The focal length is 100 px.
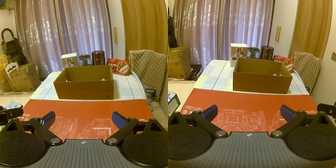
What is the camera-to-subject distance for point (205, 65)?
172.3 centimetres

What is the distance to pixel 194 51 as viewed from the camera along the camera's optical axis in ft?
5.004

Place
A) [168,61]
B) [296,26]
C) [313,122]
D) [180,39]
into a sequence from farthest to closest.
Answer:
[180,39], [168,61], [296,26], [313,122]

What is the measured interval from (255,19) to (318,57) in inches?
44.04

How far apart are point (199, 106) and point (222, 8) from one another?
1.484 m

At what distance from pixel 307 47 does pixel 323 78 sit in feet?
1.377

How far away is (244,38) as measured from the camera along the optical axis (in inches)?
59.48

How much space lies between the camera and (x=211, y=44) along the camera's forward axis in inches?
59.30

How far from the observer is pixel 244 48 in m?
0.725

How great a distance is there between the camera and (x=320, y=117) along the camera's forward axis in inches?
2.85

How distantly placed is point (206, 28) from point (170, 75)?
966mm

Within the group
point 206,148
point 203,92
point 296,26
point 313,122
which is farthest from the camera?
point 296,26

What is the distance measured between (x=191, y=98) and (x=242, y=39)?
1373 millimetres

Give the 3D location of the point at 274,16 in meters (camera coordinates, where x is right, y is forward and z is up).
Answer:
(0.362, 1.216, 1.068)

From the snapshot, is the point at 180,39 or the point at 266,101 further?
the point at 180,39

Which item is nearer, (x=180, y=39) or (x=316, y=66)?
(x=316, y=66)

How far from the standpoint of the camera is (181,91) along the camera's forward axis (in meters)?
0.806

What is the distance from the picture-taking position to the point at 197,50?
1535mm

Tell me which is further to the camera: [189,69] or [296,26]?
[189,69]

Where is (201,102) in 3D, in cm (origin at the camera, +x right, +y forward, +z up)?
(-26.2, 44.2, -9.8)

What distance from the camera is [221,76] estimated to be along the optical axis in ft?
2.188

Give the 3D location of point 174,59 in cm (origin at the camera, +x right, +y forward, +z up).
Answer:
(-96.6, 89.3, 30.2)

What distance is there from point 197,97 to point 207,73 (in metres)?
0.251
